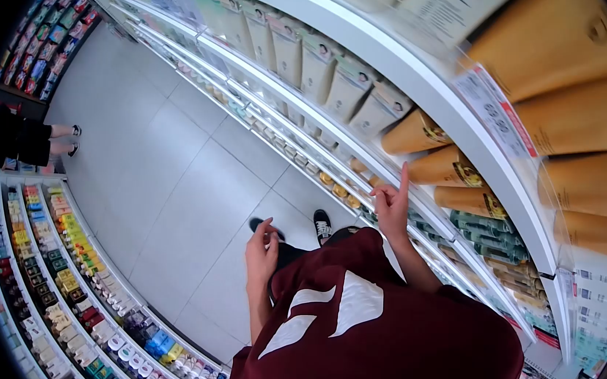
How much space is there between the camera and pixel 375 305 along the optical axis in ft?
0.82

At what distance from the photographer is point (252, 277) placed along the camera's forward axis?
17.59 inches

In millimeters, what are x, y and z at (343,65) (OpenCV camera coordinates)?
(53, -173, 274)

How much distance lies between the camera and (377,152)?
45.3cm

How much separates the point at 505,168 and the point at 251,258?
0.47 m

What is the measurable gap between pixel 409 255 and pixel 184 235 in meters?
1.53

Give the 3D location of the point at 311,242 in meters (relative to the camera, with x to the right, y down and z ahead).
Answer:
(0.050, 0.361, 1.502)

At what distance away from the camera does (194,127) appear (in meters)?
1.47

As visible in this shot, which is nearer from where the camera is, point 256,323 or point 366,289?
point 366,289

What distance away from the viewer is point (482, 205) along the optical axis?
302mm

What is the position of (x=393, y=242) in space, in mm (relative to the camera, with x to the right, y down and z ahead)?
(178, 107, 414)

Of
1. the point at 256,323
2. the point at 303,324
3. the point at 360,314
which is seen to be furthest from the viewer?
the point at 256,323

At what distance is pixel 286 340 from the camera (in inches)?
9.79

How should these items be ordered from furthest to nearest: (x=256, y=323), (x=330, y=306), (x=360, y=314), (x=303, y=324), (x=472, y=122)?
(x=256, y=323) → (x=330, y=306) → (x=303, y=324) → (x=360, y=314) → (x=472, y=122)

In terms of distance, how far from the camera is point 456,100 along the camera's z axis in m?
0.15

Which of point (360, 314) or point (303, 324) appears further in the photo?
point (303, 324)

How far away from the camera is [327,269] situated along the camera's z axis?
1.360 feet

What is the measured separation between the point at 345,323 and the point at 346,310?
0.085 ft

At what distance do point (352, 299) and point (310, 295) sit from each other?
108 millimetres

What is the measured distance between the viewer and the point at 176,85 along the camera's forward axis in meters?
1.40

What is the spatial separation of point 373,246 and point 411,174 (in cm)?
21.8

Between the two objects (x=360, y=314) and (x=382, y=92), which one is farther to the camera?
(x=382, y=92)

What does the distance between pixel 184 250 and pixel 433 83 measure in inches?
68.76
